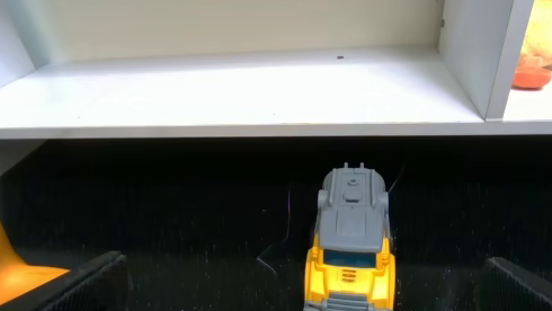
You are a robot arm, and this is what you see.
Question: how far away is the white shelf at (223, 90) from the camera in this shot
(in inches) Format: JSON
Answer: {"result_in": 14.8}

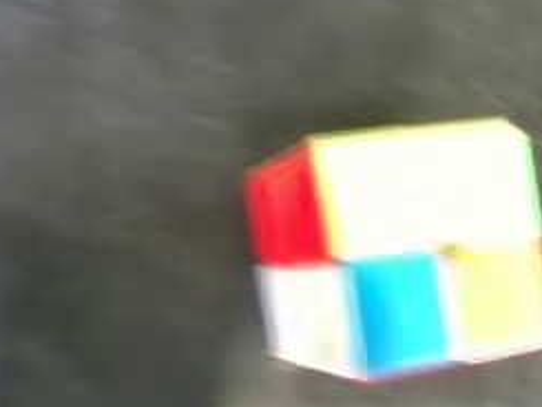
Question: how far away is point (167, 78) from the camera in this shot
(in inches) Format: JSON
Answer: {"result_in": 7.8}

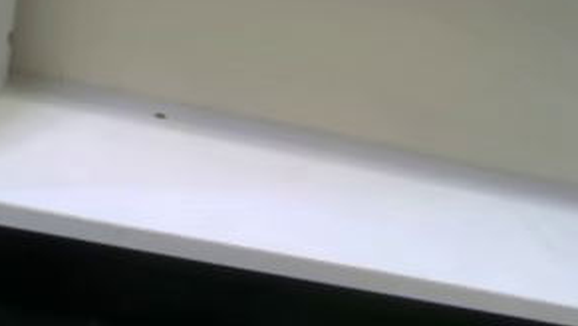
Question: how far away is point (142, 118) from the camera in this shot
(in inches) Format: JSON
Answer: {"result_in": 16.8}

